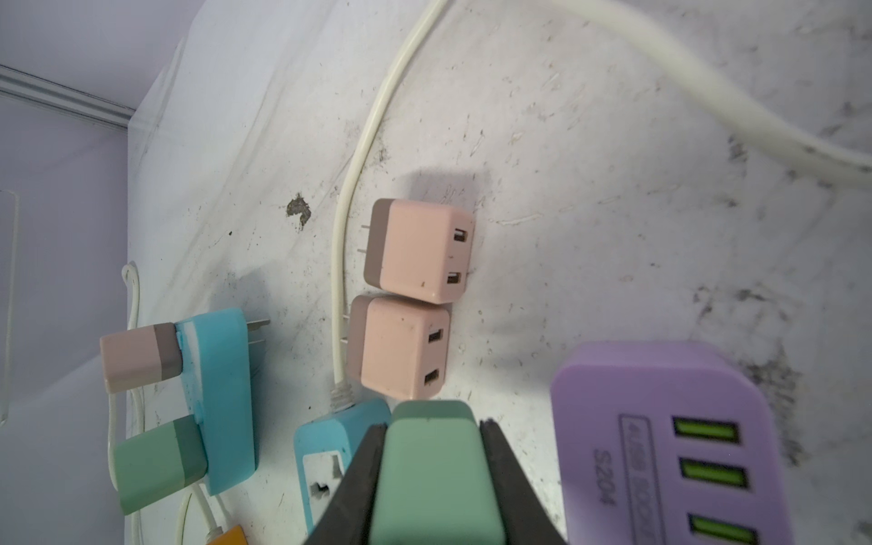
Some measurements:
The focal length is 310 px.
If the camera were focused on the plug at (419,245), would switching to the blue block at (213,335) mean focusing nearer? no
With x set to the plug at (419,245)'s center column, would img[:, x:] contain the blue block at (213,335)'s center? no
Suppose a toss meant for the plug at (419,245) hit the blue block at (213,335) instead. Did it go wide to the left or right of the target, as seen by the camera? left
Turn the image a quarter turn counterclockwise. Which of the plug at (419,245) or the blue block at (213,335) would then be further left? the plug
